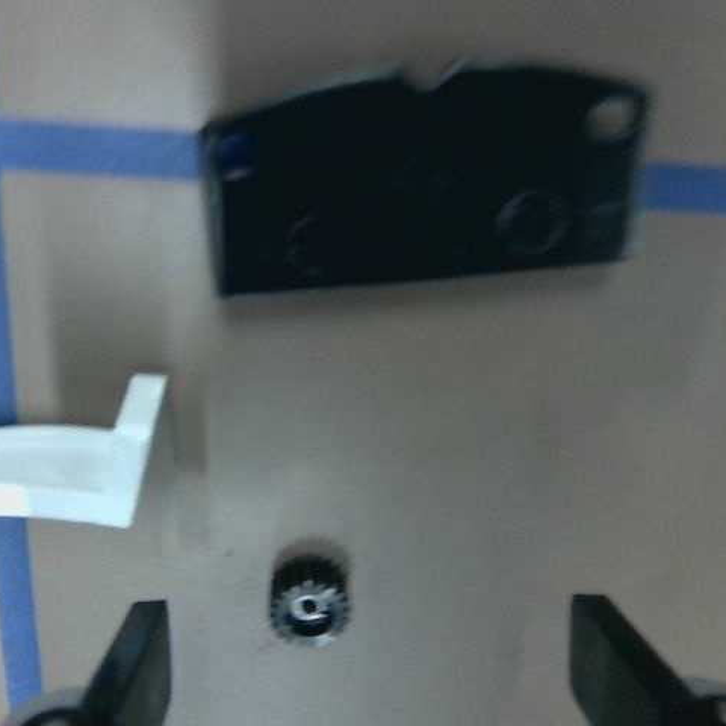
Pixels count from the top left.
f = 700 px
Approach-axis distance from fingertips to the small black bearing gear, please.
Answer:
21 millimeters.
